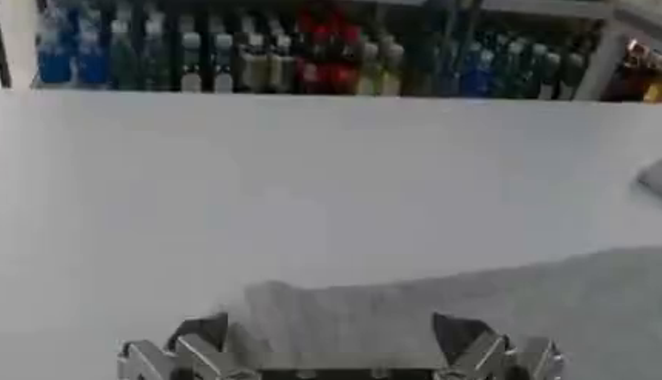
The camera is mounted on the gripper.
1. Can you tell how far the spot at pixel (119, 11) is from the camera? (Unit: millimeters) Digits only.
1120
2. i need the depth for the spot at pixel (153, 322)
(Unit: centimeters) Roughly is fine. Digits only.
22
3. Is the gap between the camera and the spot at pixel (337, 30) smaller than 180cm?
yes
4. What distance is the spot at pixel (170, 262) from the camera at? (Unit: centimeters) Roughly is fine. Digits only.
25
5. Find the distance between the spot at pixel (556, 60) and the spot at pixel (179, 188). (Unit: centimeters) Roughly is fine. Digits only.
139
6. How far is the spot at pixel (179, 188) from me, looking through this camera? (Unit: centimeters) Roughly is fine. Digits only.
30
